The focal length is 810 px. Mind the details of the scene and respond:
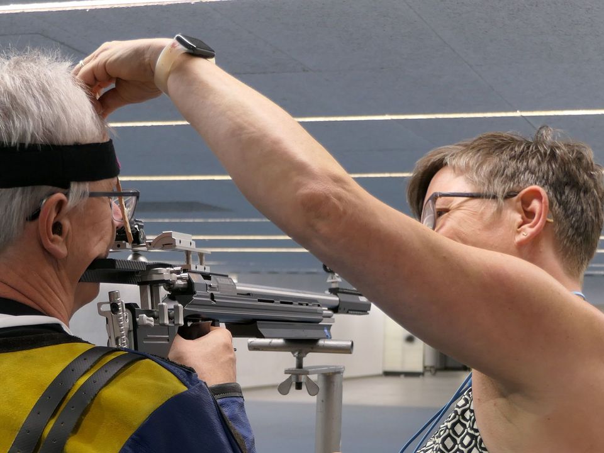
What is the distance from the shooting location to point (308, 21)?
4078 mm

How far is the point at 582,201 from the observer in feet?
4.79

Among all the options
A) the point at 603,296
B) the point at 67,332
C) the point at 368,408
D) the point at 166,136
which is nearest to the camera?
the point at 67,332

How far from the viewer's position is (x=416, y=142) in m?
6.89

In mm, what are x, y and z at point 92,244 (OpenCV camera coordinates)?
(-332, 28, 1272)

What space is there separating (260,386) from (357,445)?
9709mm

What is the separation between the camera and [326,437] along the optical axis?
3230mm

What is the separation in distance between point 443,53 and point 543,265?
3.27 m

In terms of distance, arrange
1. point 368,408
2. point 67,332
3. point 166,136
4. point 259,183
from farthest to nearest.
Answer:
point 368,408 > point 166,136 > point 67,332 > point 259,183

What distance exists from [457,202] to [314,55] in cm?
320

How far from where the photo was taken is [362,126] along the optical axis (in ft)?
20.7

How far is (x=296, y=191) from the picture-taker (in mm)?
916

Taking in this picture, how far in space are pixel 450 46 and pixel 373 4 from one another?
712 millimetres

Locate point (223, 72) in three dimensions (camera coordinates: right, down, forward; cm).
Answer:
(-10, -20, 107)

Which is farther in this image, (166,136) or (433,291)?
(166,136)

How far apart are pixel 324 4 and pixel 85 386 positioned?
3.12 m

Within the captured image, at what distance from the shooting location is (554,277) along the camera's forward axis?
1463 millimetres

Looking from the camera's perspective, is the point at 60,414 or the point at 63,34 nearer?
the point at 60,414

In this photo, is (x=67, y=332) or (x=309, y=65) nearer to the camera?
(x=67, y=332)

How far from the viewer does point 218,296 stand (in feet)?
6.60

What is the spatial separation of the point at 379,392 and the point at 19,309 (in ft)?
56.5

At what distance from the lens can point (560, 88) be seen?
518cm

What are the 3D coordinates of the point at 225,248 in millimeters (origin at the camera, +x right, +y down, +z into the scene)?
(-1405, 410, 14849)
